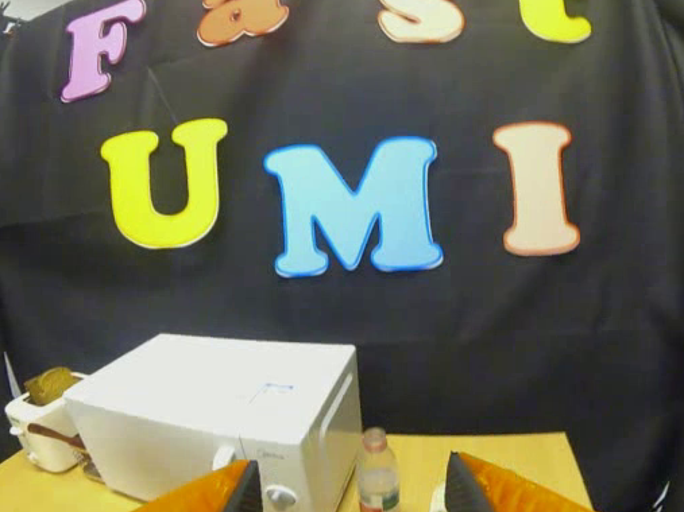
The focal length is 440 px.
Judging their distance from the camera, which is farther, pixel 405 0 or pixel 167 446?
pixel 405 0

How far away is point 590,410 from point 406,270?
513 mm

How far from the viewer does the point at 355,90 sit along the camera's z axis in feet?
2.63

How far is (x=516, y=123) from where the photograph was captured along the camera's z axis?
756mm

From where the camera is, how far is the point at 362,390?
2.697 feet

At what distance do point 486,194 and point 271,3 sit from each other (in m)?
0.68

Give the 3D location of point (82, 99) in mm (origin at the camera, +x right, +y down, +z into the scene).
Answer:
(-647, -461, 880)

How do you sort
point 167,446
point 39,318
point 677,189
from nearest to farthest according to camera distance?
point 167,446 → point 677,189 → point 39,318

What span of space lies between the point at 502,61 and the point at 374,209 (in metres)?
0.45

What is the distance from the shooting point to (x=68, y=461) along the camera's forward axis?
633 mm

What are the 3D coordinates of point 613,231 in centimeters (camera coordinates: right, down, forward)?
(52.5, -6.4, 72.0)

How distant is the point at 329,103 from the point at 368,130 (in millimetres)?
103

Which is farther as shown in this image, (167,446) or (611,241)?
(611,241)

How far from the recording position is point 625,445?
2.323 ft

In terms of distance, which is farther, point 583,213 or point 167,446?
point 583,213

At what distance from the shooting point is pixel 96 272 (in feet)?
2.95

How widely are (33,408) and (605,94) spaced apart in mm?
1348

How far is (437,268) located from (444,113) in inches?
13.39

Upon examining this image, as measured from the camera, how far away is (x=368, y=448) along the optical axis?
19.00 inches

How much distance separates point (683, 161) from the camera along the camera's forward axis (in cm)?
64.2

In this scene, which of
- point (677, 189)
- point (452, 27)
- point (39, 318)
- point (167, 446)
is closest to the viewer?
point (167, 446)

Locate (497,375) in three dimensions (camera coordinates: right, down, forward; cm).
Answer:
(30.2, 25.9, 76.9)

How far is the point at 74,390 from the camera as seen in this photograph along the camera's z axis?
1.785ft
